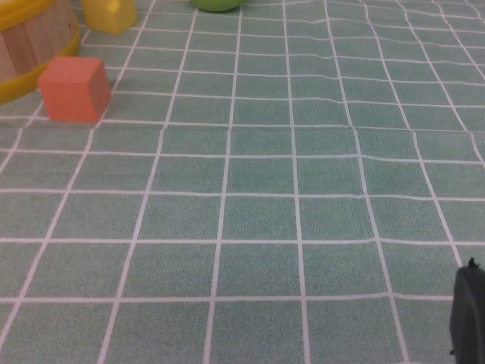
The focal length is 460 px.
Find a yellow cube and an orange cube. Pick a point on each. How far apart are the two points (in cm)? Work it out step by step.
Yellow cube: pixel (107, 15), depth ≈ 43.7 cm
Orange cube: pixel (74, 88), depth ≈ 32.4 cm
Gap in the image plane ≈ 9.8 cm
Depth gap = 43.7 - 32.4 = 11.3 cm
Distance = √(gap in the image plane² + depth gap²) = √(9.8² + 11.3²) = 15.0 cm
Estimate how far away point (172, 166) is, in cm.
31.6
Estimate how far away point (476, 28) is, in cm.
53.3
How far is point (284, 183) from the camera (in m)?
0.313
